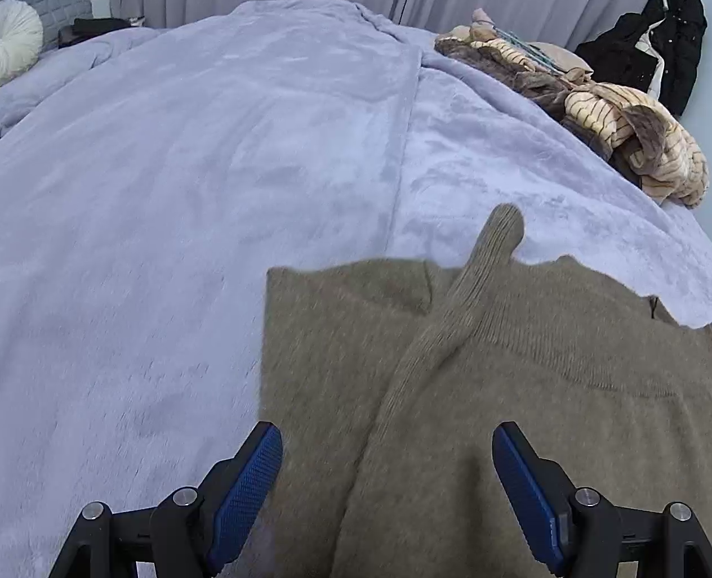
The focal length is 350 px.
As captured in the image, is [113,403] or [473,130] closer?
[113,403]

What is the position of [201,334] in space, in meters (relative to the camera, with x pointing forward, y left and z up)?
(0.160, 0.077, -0.021)

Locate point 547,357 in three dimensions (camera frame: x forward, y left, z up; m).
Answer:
(0.164, -0.103, -0.035)

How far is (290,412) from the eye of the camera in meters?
0.13

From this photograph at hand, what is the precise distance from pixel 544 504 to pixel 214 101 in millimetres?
374

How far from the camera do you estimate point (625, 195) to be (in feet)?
1.15

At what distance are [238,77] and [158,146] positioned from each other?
0.521 feet

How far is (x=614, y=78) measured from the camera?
997mm

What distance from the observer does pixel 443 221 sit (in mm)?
240

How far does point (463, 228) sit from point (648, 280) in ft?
0.67

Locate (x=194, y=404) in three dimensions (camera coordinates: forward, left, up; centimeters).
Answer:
(13.9, 7.4, -5.0)

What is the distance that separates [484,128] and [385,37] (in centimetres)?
47.2

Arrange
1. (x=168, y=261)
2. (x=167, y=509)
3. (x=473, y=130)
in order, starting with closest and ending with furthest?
1. (x=167, y=509)
2. (x=168, y=261)
3. (x=473, y=130)

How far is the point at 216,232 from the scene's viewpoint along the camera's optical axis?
198 millimetres

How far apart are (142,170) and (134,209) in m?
0.04

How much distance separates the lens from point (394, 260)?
20.3 cm

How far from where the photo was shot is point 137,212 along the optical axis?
7.43 inches

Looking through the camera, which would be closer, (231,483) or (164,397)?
(231,483)

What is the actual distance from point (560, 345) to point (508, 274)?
5.1 centimetres

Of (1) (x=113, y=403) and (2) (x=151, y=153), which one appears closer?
(1) (x=113, y=403)

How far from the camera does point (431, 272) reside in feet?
0.66

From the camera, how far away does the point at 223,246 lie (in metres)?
0.19

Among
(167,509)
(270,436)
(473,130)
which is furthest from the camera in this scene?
(473,130)
